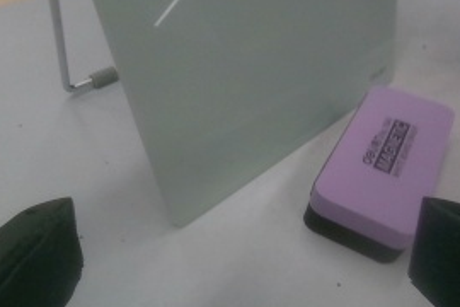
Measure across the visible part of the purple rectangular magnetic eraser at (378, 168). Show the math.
True span ~ 4.9 cm
Edge pixels: (335, 149), (431, 192)
Apparent span = sqrt((431 - 335)**2 + (192 - 149)**2) = 105 px
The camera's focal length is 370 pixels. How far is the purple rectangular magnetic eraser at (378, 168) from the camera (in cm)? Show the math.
Distance from the camera = focal length * true span / apparent span = 370 * 4.9 / 105 = 17.3 cm
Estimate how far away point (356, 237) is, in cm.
19.2
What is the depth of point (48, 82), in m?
0.277
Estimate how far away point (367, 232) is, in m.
0.170
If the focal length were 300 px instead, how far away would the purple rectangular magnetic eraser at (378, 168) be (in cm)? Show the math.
Distance from the camera = focal length * true span / apparent span = 300 * 4.9 / 105 = 14.0 cm
